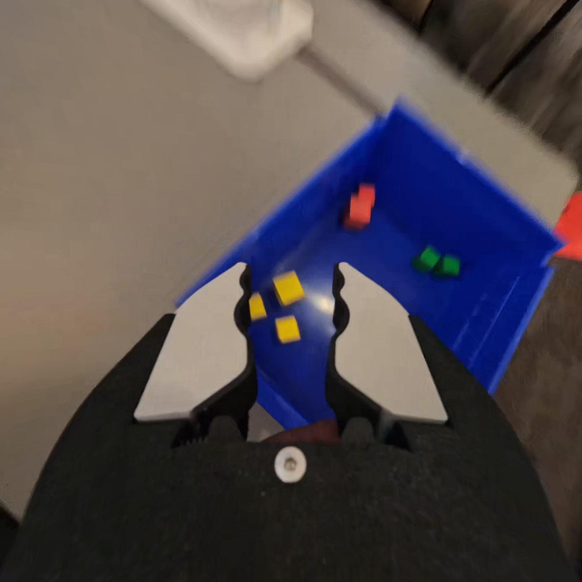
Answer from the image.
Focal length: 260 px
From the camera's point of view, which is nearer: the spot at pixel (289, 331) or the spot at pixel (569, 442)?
the spot at pixel (289, 331)
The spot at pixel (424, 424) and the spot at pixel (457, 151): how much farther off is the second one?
18.7cm
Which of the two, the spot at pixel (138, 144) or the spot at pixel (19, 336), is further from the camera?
the spot at pixel (138, 144)
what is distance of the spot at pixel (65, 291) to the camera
26.1cm
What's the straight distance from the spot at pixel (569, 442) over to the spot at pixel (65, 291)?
170.7cm
